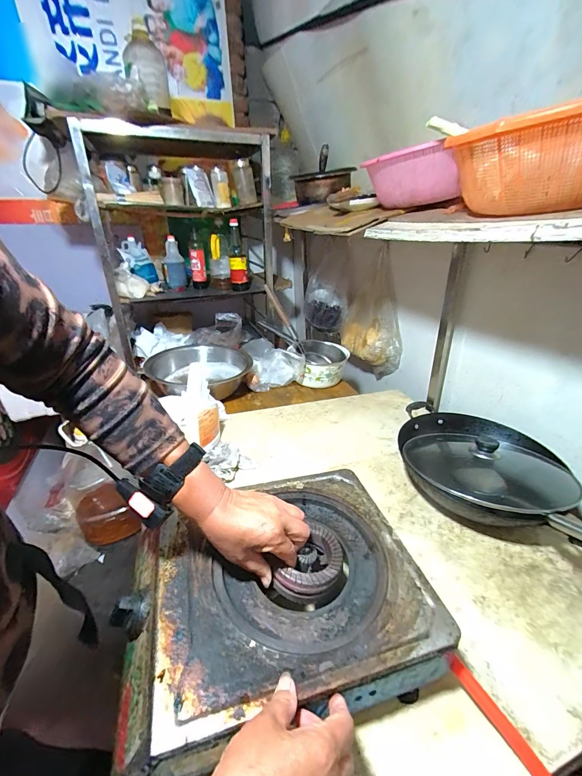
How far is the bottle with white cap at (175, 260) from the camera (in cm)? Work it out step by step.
Edges: (169, 234), (177, 291)
True size ≈ 24.9 cm
Apparent size = √((177 - 169)² + (291 - 234)²) = 58 px
Focal length ≈ 330 px
Distance from the camera = focal length · true size / apparent size = 330 · 24.9 / 58 = 141.7 cm
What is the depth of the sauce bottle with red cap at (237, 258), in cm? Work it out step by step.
Edges: (234, 217), (241, 291)
True size ≈ 31.8 cm
Apparent size = √((241 - 234)² + (291 - 217)²) = 74 px
Distance from the camera = focal length · true size / apparent size = 330 · 31.8 / 74 = 141.8 cm
